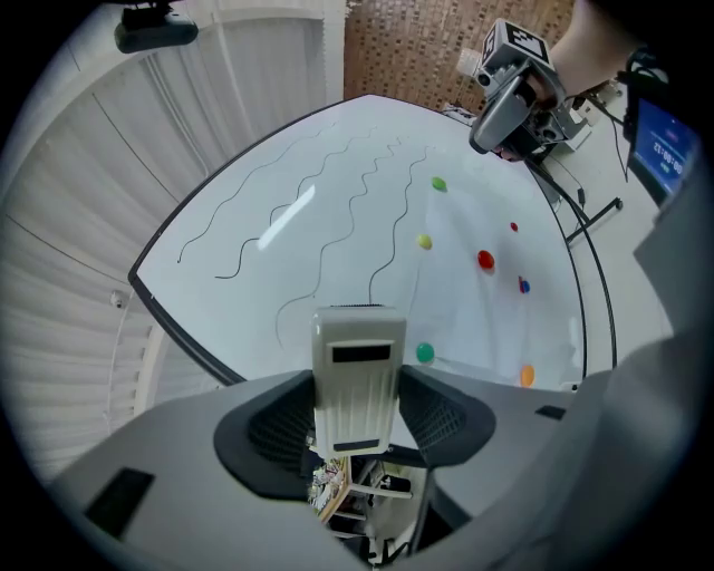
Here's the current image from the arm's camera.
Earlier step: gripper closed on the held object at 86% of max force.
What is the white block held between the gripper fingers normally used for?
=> Wiping marker off a whiteboard
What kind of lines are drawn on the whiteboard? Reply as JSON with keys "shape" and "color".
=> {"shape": "wavy", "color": "black"}
How far away from the viewer does pixel 433,354 sit in millimeters?
=> 161 mm
Of pixel 503,282 and pixel 296,352, which one is farther from the camera?
=> pixel 503,282
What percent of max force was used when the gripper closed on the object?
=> 86%
What distance separates the eraser @ 358,377 from the camera in millimeters?
=> 98 mm
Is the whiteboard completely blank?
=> No, it has marks on it
